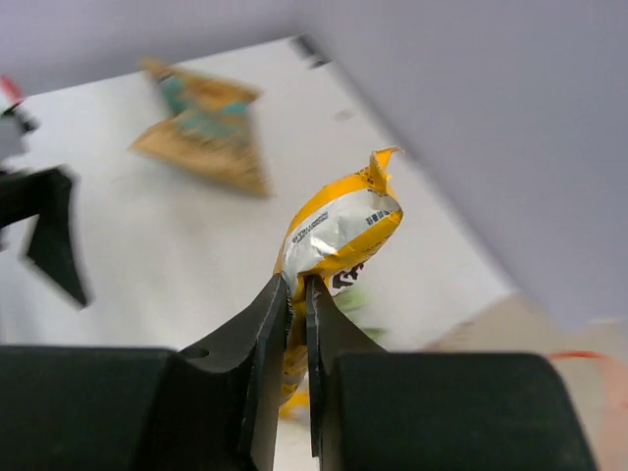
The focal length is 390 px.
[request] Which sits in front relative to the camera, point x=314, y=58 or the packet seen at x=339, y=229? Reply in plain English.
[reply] Depth-wise, of point x=314, y=58 and the packet seen at x=339, y=229, the nearer is the packet seen at x=339, y=229.
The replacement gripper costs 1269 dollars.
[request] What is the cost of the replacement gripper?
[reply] The replacement gripper costs 1269 dollars.
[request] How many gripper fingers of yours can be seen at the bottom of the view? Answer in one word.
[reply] Two
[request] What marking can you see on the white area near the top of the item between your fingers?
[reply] A black barcode-like marking
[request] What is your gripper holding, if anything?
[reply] A yellow and white packet
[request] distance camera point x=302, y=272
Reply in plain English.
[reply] Point x=302, y=272 appears at a camera distance of 13.3 centimetres.
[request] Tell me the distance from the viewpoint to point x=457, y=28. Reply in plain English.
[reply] The camera sees point x=457, y=28 at a depth of 55.4 centimetres.
